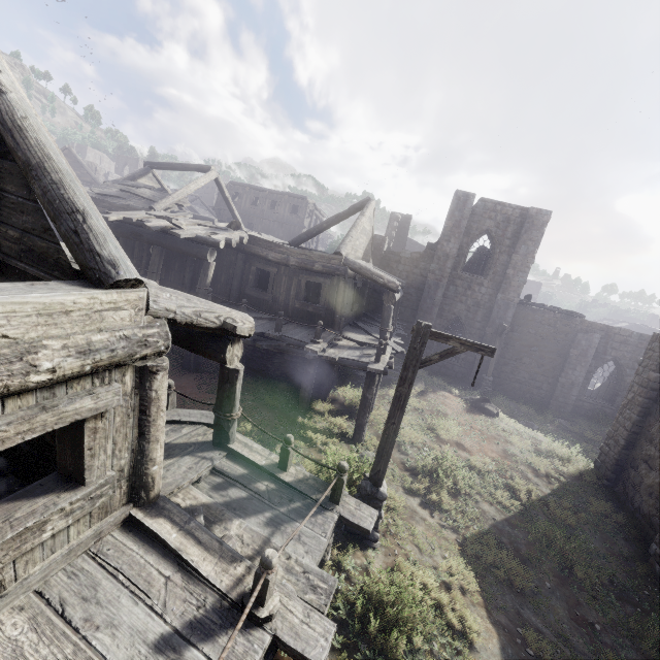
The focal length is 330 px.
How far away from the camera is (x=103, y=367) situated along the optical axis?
10.9 feet

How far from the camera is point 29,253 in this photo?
3729 mm

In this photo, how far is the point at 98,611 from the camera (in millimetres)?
3350

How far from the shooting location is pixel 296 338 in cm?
1173

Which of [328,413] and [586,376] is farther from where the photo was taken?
[586,376]

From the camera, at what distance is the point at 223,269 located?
14.7m

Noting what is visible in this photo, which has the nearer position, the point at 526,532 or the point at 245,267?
the point at 526,532

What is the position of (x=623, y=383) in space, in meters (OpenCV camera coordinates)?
(18.89, 3.42, 21.25)

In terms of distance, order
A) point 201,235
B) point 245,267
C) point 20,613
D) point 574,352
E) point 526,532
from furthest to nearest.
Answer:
point 574,352, point 245,267, point 201,235, point 526,532, point 20,613

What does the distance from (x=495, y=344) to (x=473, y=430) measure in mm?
8313

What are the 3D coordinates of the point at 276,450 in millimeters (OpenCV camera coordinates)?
(-1476, 3339, 9172)

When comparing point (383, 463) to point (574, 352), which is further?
point (574, 352)

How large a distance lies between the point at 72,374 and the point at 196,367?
1042cm

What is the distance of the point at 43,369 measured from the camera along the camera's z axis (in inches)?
109

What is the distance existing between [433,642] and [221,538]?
3.87 meters

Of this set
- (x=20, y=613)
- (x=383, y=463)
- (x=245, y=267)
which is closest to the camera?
(x=20, y=613)

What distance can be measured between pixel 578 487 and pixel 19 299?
15559 mm

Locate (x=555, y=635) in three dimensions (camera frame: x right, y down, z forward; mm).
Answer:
(4585, 6222, 6715)

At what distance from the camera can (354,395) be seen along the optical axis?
45.7 feet

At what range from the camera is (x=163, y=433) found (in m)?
4.32

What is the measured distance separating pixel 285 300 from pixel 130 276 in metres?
10.8

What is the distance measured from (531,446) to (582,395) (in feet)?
37.2

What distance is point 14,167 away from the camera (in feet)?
12.2
